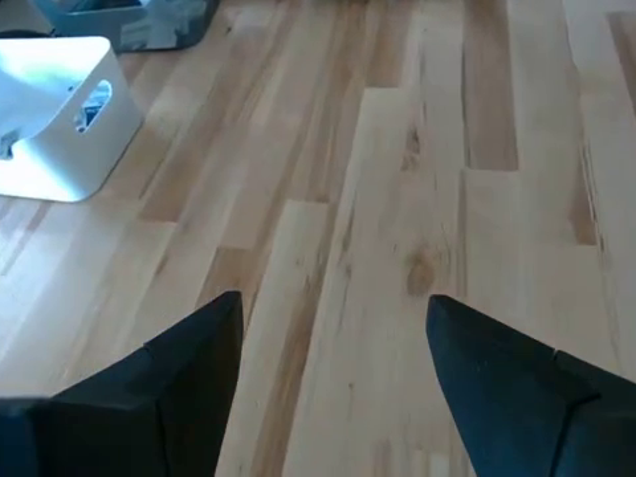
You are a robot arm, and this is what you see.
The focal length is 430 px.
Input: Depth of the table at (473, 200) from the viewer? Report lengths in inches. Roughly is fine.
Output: 13 inches
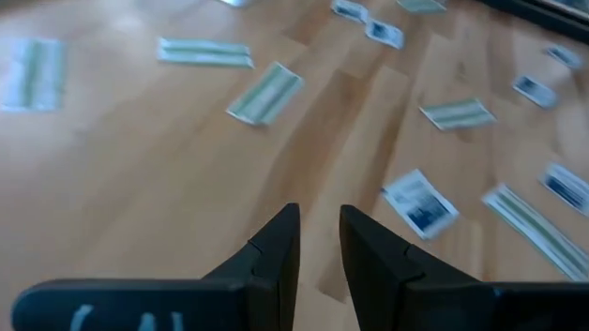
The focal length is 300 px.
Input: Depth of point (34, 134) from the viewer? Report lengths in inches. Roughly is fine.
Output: 8 inches
